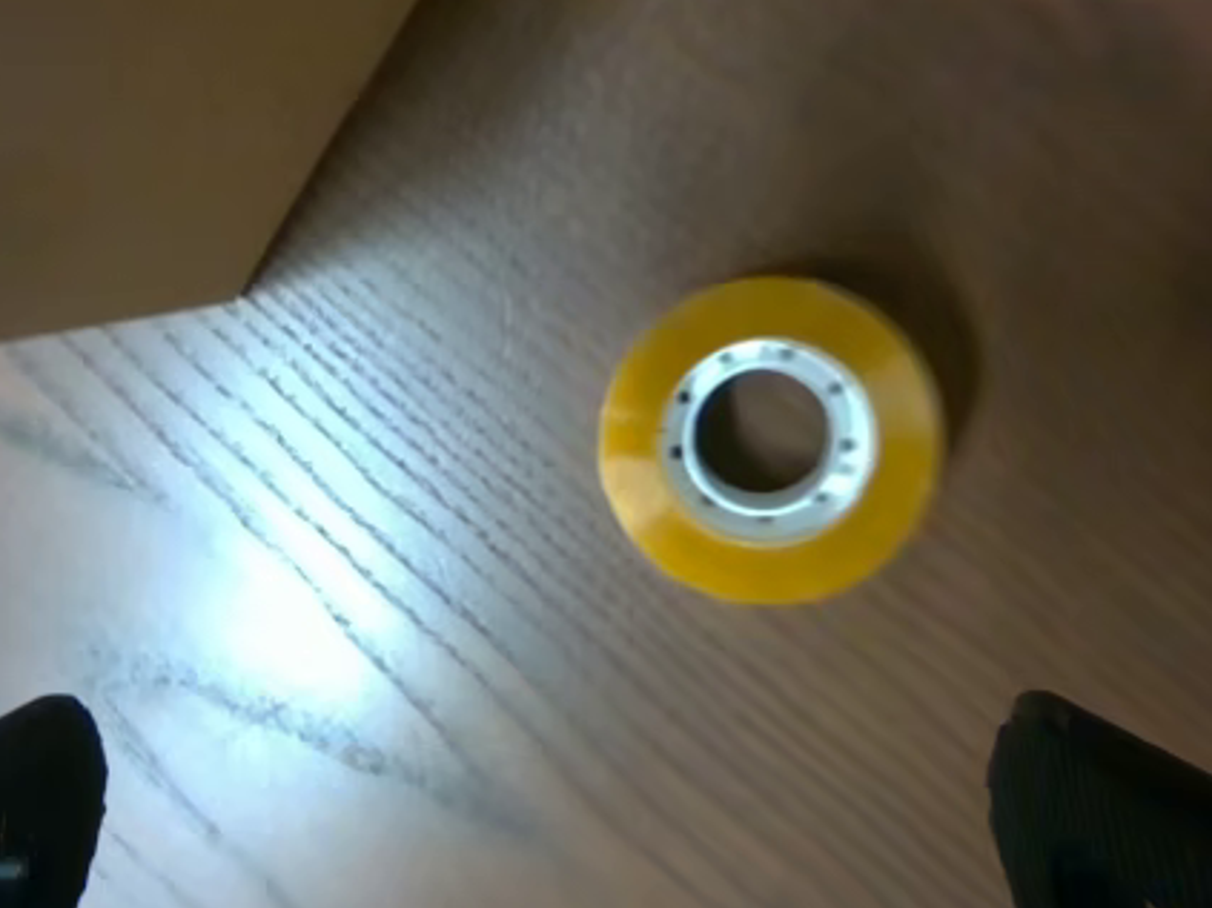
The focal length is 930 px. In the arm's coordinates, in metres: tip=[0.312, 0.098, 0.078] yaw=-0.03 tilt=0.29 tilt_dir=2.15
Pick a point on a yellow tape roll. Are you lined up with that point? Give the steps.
Yellow tape roll: at (766, 548)
Spot straight below the gripper: (613, 519)
Gap right in the picture ≈ 0.028 m
Gap up in the picture ≈ 0.002 m
Picture right, in the arm's axes = (cos(yaw), sin(yaw)) = (cos(-0.03), sin(-0.03)) = (1.000, -0.030)
Picture up, in the arm's axes = (-sin(yaw), cos(yaw)) = (0.030, 1.000)
Move = gap right * picture right + gap up * picture up = 0.028 * (1.000, -0.030) + 0.002 * (0.030, 1.000) = (0.028, 0.001) m
Target = tip + move = (0.312, 0.098) + (0.028, 0.001) = (0.340, 0.099) m
Distance to move = sqrt(0.028^2 + 0.001^2) = 0.028 m
Lined up (within 0.02 m)? 0.028 >= 0.02, so no
